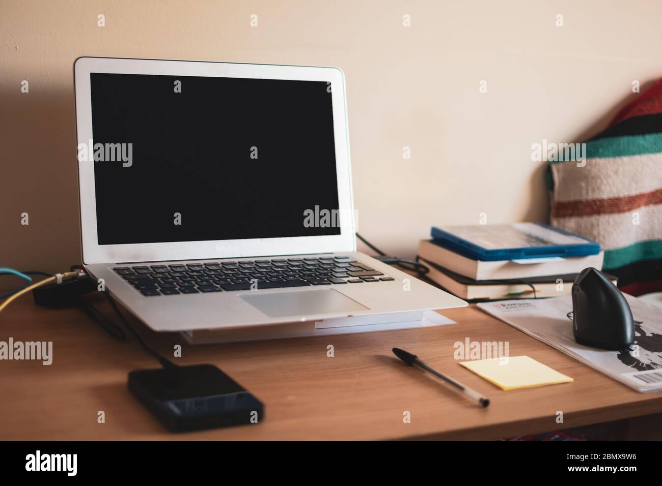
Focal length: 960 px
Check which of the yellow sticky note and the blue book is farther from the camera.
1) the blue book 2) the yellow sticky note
1

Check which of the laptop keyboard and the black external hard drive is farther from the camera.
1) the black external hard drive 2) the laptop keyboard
2

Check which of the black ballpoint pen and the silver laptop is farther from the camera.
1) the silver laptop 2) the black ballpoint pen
1

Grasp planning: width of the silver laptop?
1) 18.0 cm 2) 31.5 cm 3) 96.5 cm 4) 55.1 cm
2

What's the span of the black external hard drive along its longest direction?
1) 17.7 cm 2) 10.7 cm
2

